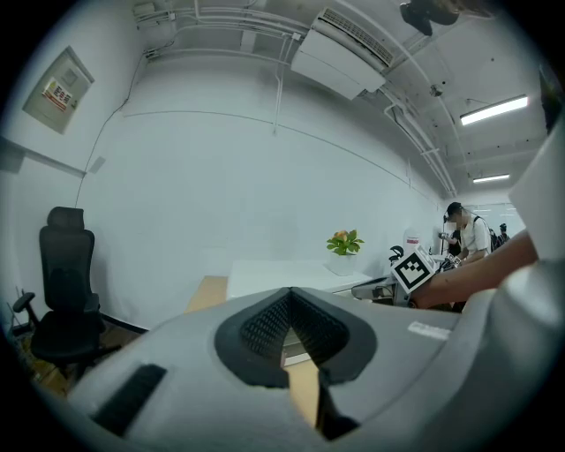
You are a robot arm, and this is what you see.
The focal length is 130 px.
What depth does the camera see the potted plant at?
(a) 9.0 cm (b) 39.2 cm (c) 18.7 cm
b

